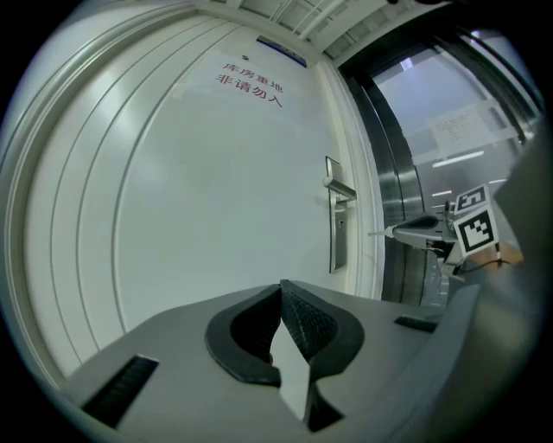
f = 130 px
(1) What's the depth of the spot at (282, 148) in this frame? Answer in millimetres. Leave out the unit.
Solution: 277
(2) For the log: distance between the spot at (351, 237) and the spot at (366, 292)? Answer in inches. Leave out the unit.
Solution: 7.6
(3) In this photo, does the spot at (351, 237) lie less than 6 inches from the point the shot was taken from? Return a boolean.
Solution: False
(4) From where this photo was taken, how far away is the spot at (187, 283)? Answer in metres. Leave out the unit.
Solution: 0.157
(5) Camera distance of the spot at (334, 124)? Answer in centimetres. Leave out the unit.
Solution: 43.1
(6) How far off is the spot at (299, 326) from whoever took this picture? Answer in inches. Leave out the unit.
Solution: 3.0
